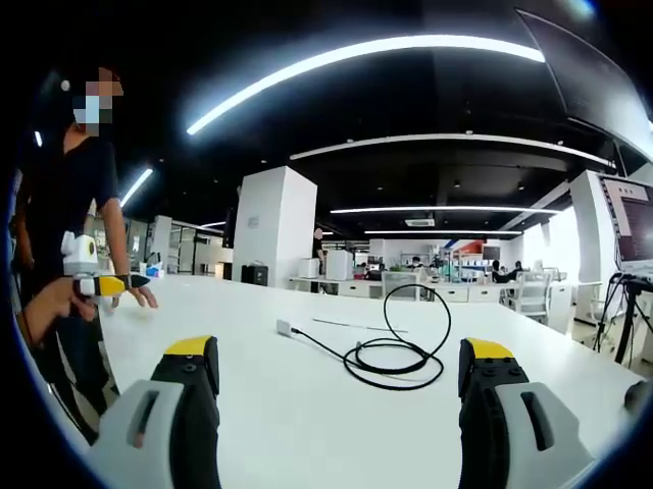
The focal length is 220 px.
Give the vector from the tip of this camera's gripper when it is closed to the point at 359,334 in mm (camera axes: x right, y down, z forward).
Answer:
(49, 166, 400)

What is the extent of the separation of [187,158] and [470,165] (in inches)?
212.09

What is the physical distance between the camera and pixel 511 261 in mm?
5253

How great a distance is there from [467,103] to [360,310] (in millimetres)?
2953

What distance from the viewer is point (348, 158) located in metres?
3.636

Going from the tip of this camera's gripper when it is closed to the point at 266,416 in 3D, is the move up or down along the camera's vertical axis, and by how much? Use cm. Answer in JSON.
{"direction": "down", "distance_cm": 13.2}

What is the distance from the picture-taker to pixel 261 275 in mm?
3121

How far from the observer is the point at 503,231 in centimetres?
527.9

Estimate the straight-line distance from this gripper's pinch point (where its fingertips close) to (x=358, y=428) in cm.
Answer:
14.2

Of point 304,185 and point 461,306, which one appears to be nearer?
point 461,306

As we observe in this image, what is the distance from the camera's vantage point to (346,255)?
289.0 cm

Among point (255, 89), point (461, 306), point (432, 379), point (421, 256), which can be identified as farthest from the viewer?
point (421, 256)

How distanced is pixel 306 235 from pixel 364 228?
234.5 centimetres

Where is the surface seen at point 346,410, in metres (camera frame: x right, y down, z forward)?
(0.012, 0.193, 0.206)

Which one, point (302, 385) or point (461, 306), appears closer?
point (302, 385)

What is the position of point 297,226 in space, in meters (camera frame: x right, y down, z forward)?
(-0.703, -0.419, 3.820)

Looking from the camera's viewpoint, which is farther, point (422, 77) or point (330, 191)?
point (330, 191)

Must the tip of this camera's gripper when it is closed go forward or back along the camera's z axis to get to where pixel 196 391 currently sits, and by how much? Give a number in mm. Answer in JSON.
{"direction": "back", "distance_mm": 68}

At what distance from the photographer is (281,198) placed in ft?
11.262

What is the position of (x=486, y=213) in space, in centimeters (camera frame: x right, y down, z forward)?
(437.0, -106.7, 511.8)

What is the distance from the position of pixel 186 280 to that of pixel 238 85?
2.216 meters

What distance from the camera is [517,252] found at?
5137 mm

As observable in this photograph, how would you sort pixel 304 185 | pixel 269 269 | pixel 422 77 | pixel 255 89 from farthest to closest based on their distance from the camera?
1. pixel 304 185
2. pixel 269 269
3. pixel 422 77
4. pixel 255 89

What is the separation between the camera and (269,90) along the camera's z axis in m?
1.974

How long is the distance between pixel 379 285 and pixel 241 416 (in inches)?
103.77

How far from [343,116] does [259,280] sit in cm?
266.4

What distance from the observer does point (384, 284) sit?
8.258 feet
